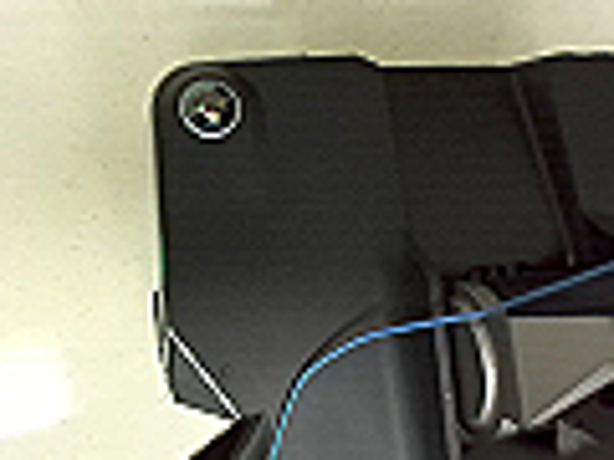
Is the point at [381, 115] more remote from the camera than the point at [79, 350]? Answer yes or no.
no
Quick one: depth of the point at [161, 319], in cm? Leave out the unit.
41.4
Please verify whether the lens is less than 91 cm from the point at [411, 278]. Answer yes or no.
yes
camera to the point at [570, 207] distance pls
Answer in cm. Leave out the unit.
47.2
